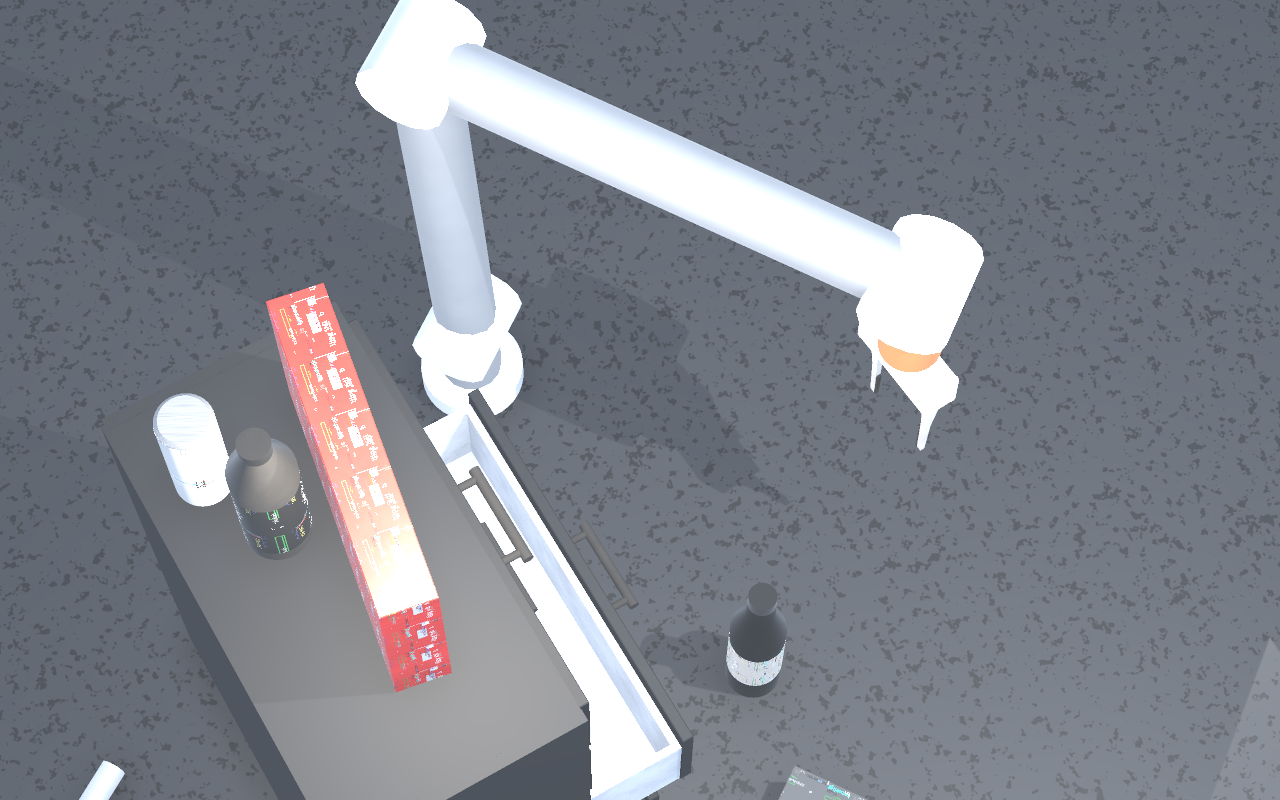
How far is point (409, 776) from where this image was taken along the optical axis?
90.66 inches

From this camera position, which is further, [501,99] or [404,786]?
[501,99]

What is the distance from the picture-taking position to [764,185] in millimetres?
2442

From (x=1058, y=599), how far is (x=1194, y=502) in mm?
199

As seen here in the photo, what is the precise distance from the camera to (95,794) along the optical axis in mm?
2847

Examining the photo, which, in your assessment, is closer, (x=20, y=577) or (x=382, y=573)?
(x=382, y=573)

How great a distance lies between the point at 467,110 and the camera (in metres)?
2.46

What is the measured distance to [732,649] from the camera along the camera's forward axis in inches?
111.44

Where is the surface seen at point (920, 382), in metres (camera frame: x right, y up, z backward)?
(0.266, 0.017, -2.551)

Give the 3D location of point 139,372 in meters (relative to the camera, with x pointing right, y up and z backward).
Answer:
(-0.575, 0.032, -3.085)

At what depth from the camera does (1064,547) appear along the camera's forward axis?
3002 millimetres

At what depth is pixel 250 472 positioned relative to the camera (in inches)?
88.53

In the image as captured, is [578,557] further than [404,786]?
Yes

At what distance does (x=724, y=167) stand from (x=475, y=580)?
0.44 m

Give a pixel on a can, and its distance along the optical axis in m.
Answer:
(192, 448), 2.290 m

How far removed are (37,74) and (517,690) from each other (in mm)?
1283

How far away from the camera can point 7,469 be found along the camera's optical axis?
119.40 inches

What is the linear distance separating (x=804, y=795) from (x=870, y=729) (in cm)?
13.6
